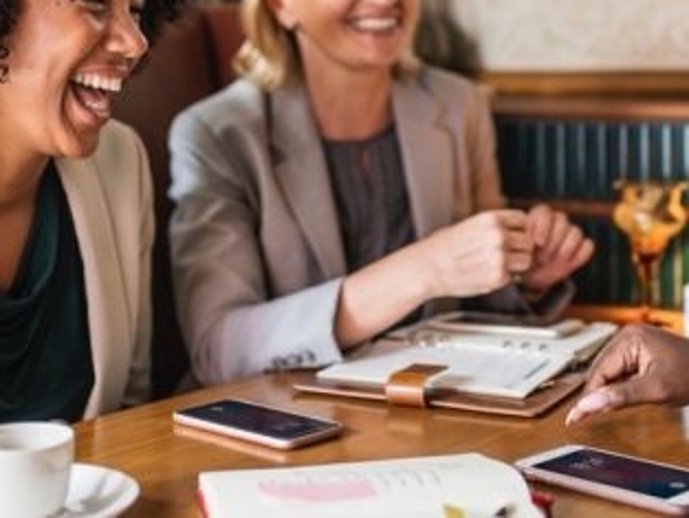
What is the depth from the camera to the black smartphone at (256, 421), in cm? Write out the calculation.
Edges: (187, 407), (328, 439)
Real size across the line of sight ~ 17.0 cm
Apparent size = sqrt((328 - 187)**2 + (439 - 407)**2) = 145 px
Focal length ~ 1250 px
Depth = focal length * real size / apparent size = 1250 * 17.0 / 145 = 146.6 cm
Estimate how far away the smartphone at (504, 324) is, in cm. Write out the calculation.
Edges: (426, 320), (582, 328)
Real size across the line of sight ~ 24.7 cm
Apparent size = sqrt((582 - 426)**2 + (328 - 320)**2) = 156 px
Depth = focal length * real size / apparent size = 1250 * 24.7 / 156 = 197.9 cm
